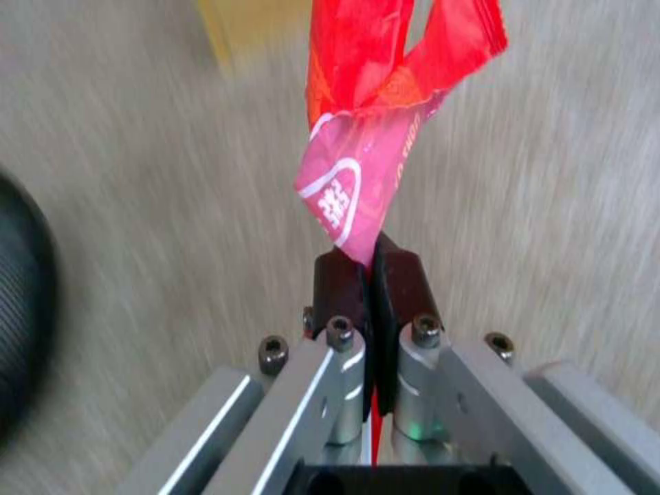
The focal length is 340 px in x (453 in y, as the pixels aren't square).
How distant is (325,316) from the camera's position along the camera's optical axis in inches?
3.91

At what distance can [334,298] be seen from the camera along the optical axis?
10.5 centimetres

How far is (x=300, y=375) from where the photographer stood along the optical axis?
75 mm

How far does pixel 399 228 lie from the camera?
0.31m

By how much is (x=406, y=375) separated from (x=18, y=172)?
45.4 centimetres

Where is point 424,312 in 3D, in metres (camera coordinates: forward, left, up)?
(0.100, -0.028, -0.015)

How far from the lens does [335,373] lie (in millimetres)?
82

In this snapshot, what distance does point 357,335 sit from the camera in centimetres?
9.4

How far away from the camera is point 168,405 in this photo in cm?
26.0

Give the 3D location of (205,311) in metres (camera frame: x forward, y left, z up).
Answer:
(0.274, 0.104, -0.040)

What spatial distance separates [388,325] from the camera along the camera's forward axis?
10.0cm
